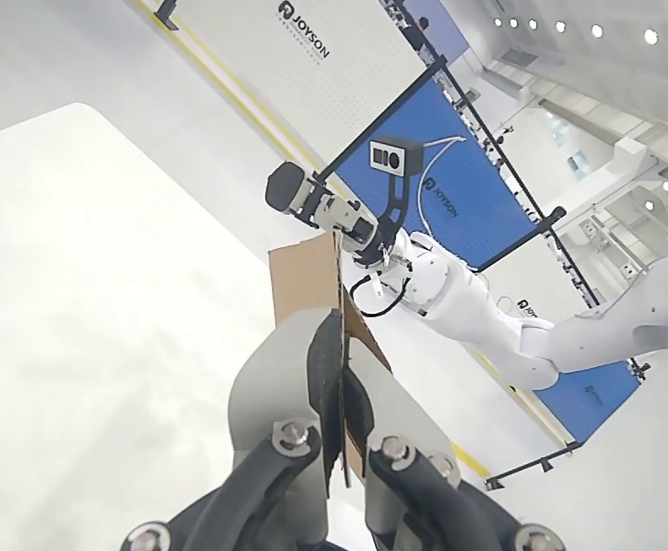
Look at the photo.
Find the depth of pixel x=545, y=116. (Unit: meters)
6.1

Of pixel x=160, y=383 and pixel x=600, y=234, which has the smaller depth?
pixel x=160, y=383

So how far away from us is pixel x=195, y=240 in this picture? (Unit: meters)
0.7

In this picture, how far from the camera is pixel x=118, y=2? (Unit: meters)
2.5

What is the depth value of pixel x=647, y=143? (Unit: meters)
5.6

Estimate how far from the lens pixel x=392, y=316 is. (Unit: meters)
2.8

